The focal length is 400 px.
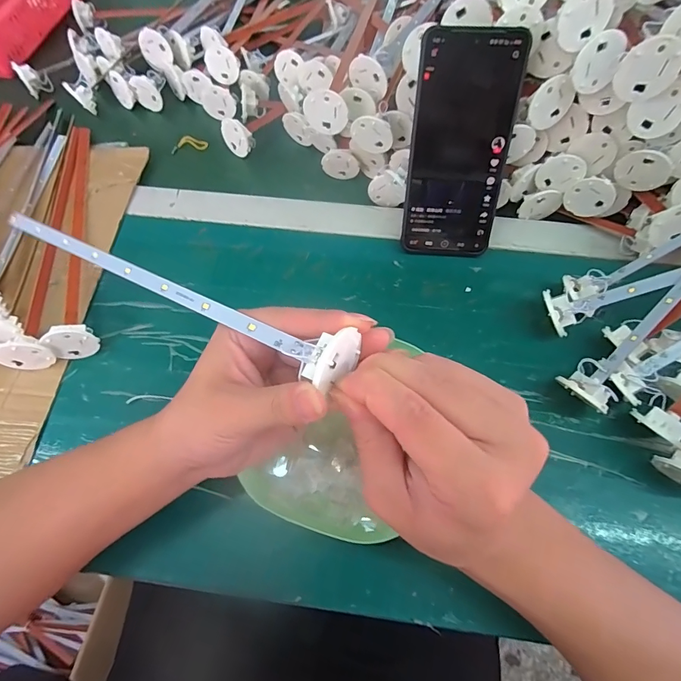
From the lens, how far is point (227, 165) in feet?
1.455

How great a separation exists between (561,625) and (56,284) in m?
0.442

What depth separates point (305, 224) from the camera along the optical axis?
0.386 meters

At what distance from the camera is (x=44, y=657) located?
779mm

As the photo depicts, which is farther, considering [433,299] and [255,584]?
[433,299]

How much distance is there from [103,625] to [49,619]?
0.894ft

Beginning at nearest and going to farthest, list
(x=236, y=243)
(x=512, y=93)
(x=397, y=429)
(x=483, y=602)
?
(x=397, y=429), (x=483, y=602), (x=512, y=93), (x=236, y=243)

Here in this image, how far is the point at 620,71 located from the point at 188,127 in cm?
42.4

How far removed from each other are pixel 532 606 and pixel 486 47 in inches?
13.82

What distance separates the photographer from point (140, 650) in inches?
16.95

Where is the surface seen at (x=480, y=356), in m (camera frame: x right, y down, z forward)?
(0.115, 0.013, 0.327)

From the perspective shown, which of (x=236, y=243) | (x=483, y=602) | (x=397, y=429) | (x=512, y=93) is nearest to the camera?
(x=397, y=429)

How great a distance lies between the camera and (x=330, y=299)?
0.353 m

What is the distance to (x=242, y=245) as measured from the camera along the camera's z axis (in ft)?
1.224

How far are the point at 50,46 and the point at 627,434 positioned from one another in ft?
2.636

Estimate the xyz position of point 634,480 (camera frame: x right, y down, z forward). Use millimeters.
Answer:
(212, 101, 287)

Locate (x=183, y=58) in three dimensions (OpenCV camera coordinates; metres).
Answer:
(-0.182, -0.326, 0.462)

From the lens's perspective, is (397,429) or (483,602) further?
(483,602)

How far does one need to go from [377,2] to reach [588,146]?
29.7 centimetres

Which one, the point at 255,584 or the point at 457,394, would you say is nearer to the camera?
the point at 457,394

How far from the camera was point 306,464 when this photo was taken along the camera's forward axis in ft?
0.938

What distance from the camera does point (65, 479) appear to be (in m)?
0.226

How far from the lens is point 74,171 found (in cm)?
41.3
